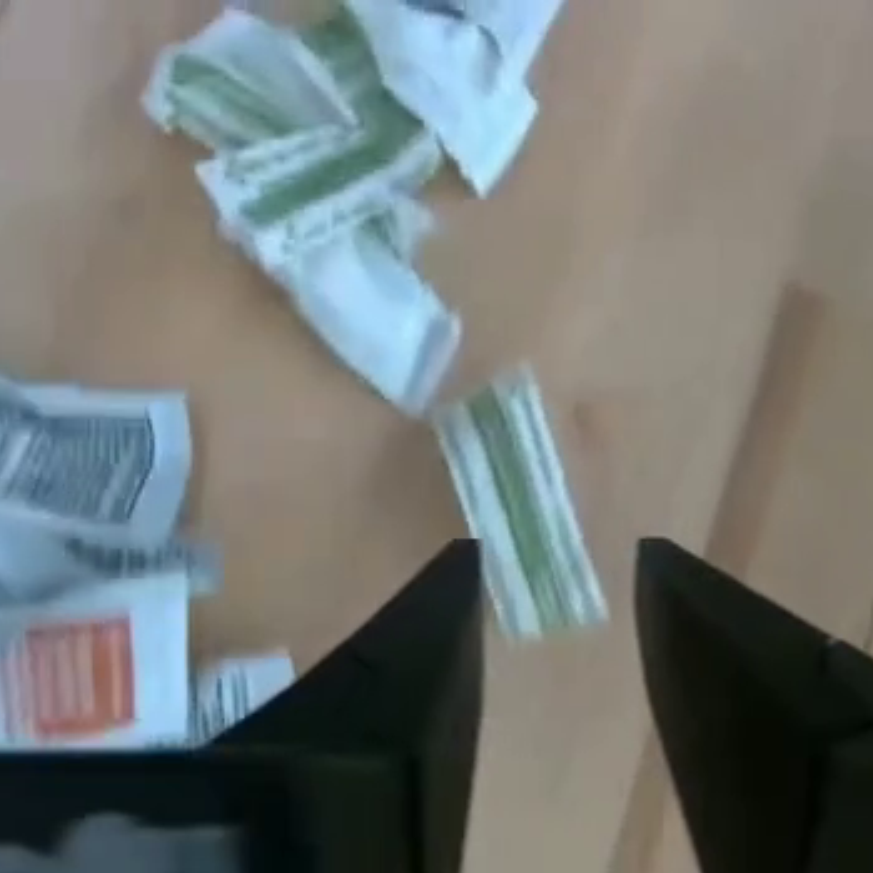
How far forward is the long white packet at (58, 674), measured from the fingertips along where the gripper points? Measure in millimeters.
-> 14 millimeters
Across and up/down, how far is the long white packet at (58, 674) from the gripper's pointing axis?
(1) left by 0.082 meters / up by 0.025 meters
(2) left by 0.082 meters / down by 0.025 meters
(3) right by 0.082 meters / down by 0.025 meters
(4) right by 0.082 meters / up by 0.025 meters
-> (2)
